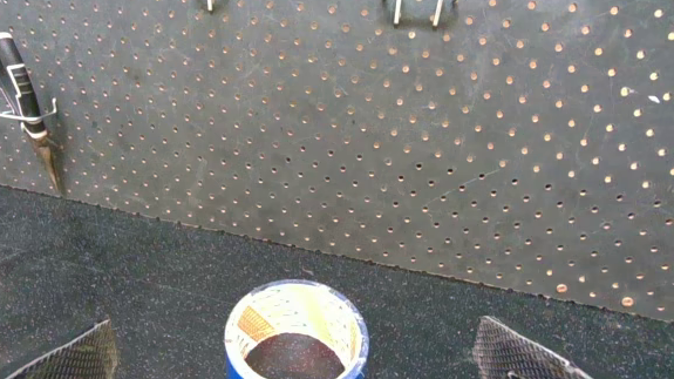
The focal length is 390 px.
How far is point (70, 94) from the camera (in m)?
0.392
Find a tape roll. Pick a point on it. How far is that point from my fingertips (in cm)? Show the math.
Where the fingertips would meet: pixel (297, 324), depth ≈ 9.9 cm
Tape roll: pixel (292, 306), depth ≈ 28.5 cm
Forward = object depth − fingertip depth = 28.5 − 9.9 = 18.6 cm
Right of the fingertips ≈ -0.4 cm
Down from the fingertips ≈ 4.4 cm
Total distance = √(forward² + right² + down²) = √(18.6² + (-0.4)² + 4.4²) = 19.1 cm
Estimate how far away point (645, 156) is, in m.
0.281
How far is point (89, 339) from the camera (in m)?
0.085
